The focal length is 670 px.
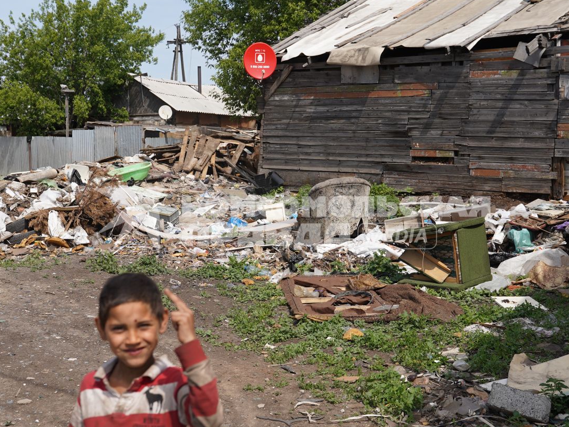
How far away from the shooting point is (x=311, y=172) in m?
16.2

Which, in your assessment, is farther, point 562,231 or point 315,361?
point 562,231

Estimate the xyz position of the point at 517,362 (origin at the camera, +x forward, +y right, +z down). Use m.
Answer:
(5.23, 1.84, 1.18)

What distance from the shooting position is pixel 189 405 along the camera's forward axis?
1.97m

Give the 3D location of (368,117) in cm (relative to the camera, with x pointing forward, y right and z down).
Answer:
(1501, 189, -216)

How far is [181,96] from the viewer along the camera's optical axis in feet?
119

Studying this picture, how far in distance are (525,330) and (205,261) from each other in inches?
217

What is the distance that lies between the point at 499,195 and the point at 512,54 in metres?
2.76

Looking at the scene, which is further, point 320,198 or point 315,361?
point 320,198

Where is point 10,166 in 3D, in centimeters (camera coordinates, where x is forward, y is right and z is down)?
(2544, -1044, -178)

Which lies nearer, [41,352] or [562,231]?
[41,352]

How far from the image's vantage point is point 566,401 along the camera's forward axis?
4.69m

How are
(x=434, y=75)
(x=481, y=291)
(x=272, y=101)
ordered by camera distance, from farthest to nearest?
(x=272, y=101) → (x=434, y=75) → (x=481, y=291)

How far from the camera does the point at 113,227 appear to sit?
12132 millimetres

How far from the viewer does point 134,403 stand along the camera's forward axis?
6.67 ft

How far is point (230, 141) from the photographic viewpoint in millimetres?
20199

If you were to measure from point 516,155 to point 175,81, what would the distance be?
94.0 ft

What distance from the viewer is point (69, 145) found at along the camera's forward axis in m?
24.4

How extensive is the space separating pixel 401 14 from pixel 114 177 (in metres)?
8.28

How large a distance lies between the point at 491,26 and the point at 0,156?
766 inches

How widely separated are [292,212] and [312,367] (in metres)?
7.92

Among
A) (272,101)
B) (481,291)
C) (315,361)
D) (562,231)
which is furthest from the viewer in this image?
(272,101)

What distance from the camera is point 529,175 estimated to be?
12.8m
